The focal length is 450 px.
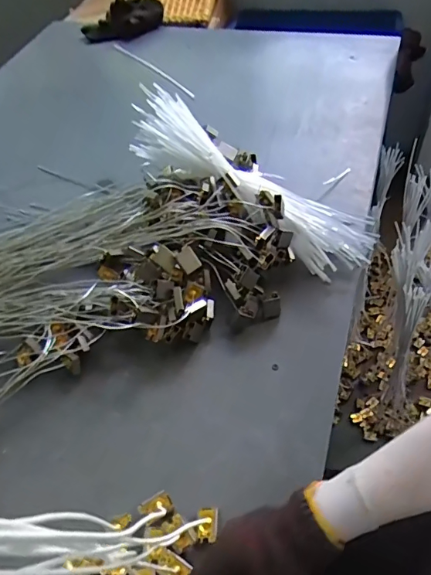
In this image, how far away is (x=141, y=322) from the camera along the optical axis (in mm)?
622

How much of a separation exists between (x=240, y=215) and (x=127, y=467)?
1.298 ft

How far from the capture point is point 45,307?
2.195 feet

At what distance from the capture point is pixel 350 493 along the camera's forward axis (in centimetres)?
38.7

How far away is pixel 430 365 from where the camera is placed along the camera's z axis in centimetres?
136.3

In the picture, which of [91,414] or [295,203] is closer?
[91,414]

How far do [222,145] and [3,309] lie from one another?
441 millimetres

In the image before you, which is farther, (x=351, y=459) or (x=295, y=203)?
(x=351, y=459)

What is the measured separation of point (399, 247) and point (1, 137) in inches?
46.40

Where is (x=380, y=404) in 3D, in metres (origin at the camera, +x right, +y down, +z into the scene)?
(0.495, 0.351, 1.310)

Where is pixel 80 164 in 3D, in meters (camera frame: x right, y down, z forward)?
(-0.435, -0.398, 1.527)

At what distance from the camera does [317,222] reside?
676 mm

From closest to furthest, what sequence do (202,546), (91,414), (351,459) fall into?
(202,546), (91,414), (351,459)

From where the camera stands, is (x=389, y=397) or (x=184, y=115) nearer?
(x=184, y=115)

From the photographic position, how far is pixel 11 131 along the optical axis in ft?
4.675

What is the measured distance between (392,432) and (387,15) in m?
1.368

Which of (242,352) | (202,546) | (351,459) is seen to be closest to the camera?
(202,546)

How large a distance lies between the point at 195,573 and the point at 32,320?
0.401 meters

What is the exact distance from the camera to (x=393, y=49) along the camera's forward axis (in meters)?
1.114

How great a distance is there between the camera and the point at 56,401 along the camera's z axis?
0.673 meters

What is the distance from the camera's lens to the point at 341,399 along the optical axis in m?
1.348

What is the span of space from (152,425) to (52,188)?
570mm

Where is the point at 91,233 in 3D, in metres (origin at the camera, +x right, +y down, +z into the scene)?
(-0.206, -0.090, 0.777)
